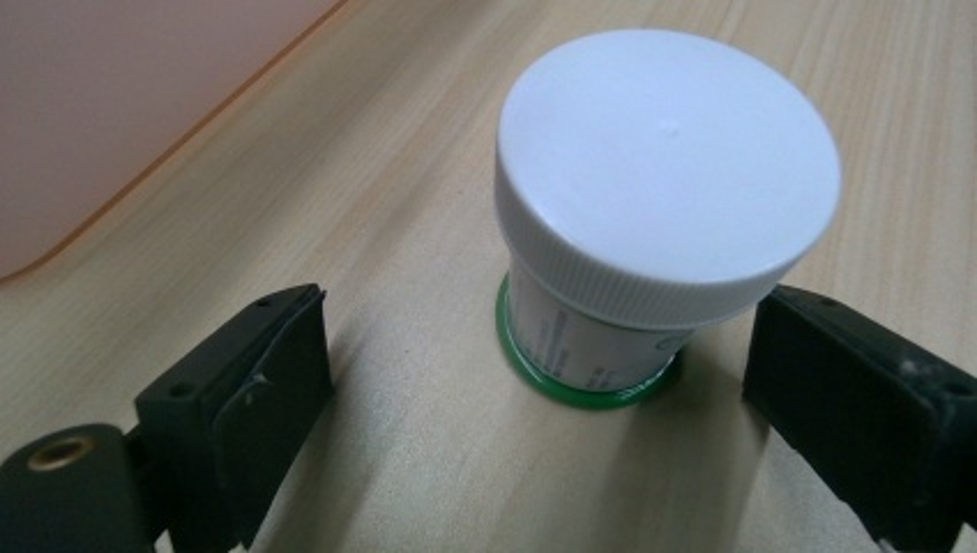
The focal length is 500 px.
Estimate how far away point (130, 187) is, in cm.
11.9
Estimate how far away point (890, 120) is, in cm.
14.0
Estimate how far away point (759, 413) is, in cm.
10.0
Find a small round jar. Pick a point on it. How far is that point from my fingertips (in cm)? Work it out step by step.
Where the fingertips would meet: pixel (531, 310), depth ~ 11.4 cm
Small round jar: pixel (646, 231), depth ~ 5.3 cm
Forward = object depth - fingertip depth = 5.3 - 11.4 = -6.1 cm
Right of the fingertips ~ 0.7 cm
Down from the fingertips ~ -1.2 cm
Distance = sqrt(forward**2 + right**2 + down**2) = sqrt((-6.1)**2 + 0.7**2 + (-1.2)**2) = 6.3 cm
